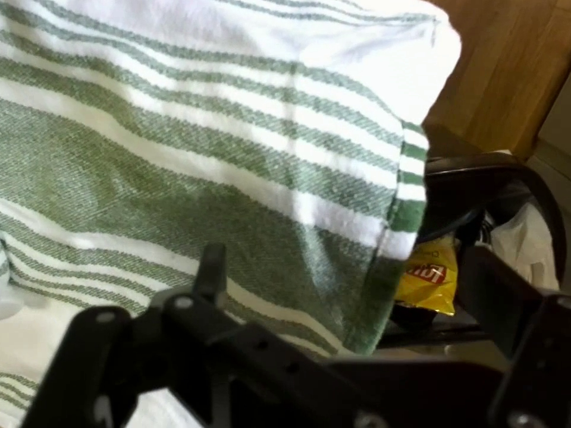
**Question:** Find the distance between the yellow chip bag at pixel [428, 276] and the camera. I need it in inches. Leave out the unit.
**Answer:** 28.5

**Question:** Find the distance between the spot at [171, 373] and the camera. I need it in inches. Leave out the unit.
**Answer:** 4.5

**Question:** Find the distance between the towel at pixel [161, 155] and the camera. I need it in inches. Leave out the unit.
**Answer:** 7.2

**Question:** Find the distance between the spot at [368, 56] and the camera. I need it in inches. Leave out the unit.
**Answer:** 7.0

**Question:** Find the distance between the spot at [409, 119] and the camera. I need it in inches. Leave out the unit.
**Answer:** 7.1

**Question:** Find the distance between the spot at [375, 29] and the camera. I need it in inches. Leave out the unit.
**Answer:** 8.2

